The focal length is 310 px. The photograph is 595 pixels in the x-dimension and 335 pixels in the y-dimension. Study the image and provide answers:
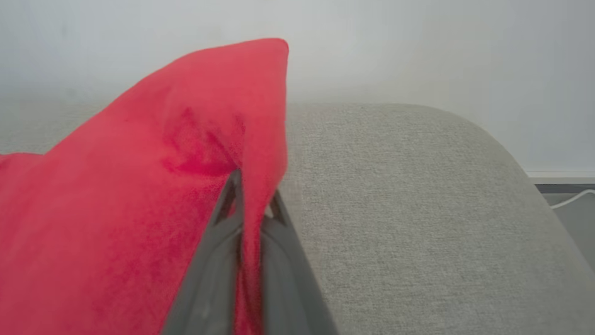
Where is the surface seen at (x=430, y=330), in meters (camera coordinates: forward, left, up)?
(0.157, -0.062, -0.076)

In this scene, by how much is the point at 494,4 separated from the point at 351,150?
0.301 m

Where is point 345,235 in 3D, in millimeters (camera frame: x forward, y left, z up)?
(176, -26, -37)

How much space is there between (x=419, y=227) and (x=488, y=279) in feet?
0.142

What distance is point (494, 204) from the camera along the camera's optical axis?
22.2 cm

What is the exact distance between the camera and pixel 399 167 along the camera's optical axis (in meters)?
0.219

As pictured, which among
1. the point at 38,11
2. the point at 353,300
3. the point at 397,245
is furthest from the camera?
the point at 38,11

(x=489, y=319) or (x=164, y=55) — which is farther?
(x=164, y=55)

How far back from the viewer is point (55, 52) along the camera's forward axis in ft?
1.067

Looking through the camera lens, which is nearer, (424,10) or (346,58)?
(424,10)

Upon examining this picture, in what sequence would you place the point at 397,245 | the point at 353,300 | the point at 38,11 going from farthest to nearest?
1. the point at 38,11
2. the point at 397,245
3. the point at 353,300

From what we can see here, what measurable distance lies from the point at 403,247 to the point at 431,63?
332 mm

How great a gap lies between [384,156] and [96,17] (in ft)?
1.086

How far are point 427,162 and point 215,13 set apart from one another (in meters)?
0.263

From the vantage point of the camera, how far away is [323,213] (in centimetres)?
18.1

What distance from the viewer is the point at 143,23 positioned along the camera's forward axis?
318mm

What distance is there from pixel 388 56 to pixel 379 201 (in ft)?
0.908

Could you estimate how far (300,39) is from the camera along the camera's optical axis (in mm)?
367

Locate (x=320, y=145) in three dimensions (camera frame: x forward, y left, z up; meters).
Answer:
(0.214, -0.015, 0.015)

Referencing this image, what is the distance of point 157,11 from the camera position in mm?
311

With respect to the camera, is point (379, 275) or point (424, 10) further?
point (424, 10)

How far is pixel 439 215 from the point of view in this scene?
0.660 feet

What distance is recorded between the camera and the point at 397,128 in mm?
247
